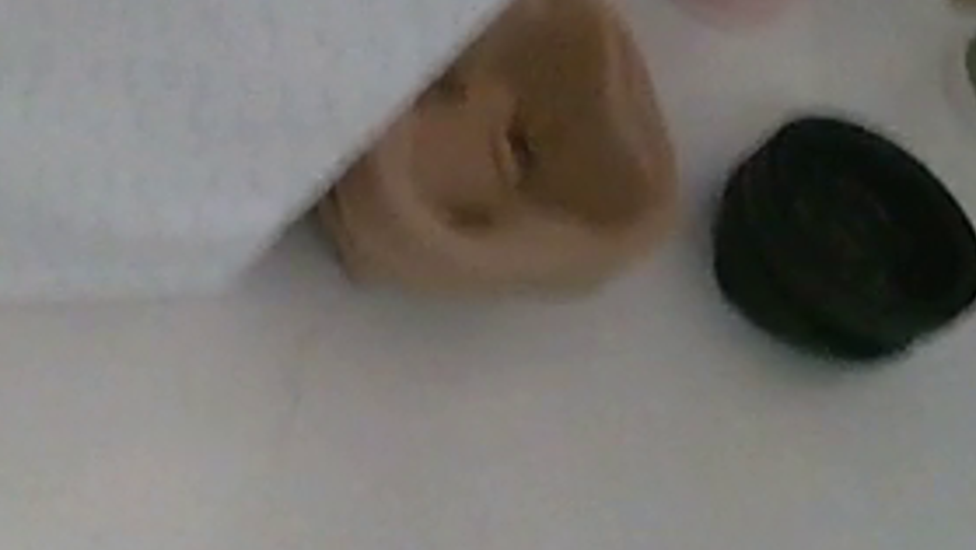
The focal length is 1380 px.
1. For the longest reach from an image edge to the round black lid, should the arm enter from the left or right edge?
left
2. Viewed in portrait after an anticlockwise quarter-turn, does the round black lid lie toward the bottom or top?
top
